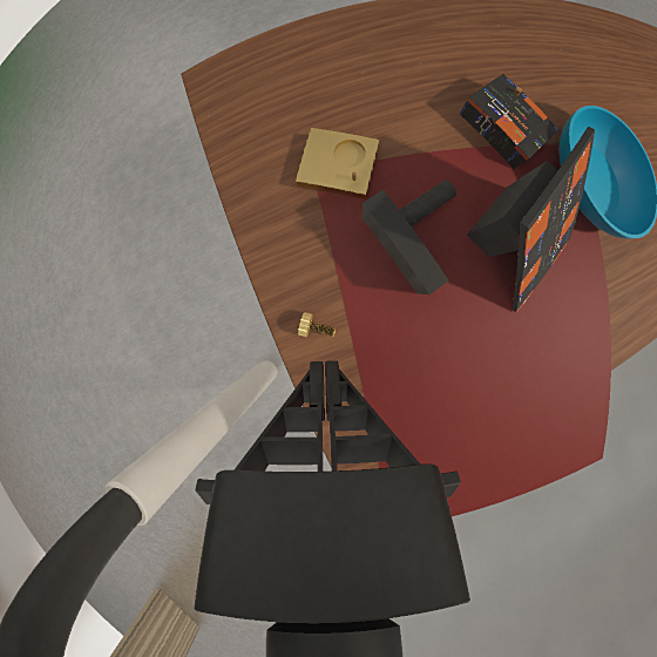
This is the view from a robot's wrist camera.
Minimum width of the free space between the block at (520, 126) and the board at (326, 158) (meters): 0.111 m
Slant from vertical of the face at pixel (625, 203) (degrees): 48°
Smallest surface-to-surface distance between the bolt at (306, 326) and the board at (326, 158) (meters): 0.127 m
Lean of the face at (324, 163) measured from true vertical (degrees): 90°
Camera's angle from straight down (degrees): 9°
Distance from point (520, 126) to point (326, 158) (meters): 0.215 m
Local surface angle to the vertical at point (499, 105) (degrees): 90°
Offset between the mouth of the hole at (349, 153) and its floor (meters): 0.007 m
